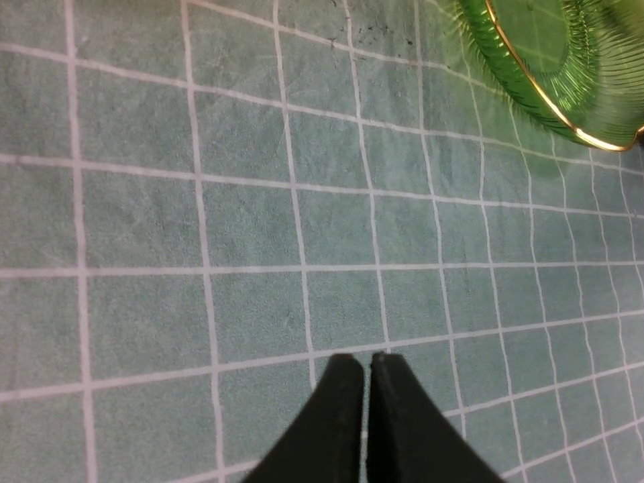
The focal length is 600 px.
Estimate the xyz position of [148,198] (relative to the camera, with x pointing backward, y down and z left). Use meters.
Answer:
(-0.235, -0.016, 0.066)

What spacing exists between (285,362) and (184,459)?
2.20 inches

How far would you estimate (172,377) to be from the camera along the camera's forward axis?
0.744ft

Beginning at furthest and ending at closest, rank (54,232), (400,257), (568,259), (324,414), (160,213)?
(568,259) → (400,257) → (160,213) → (54,232) → (324,414)

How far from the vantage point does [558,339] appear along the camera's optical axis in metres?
0.386

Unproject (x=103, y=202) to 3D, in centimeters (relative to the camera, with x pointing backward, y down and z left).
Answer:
(-22.4, -1.4, 7.9)

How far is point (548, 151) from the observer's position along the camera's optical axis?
41.9cm

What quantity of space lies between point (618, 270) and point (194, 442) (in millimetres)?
356

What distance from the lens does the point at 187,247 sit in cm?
24.1

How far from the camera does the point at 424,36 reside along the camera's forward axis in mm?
356

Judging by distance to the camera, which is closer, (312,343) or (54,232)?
(54,232)

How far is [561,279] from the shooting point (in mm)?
400

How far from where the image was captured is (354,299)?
0.941ft

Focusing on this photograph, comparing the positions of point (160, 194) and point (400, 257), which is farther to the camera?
point (400, 257)

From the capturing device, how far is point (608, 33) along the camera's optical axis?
49.0cm

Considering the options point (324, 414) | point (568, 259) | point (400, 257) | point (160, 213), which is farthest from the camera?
point (568, 259)

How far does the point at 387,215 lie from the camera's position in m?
0.311

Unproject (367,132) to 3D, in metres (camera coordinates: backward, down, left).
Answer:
(-0.313, -0.056, -0.024)

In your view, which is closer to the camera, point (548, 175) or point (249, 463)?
point (249, 463)

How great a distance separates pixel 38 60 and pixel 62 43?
12mm

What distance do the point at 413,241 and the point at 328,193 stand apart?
2.33 inches

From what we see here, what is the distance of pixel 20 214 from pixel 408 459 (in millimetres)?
174

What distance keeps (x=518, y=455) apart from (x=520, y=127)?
209 mm
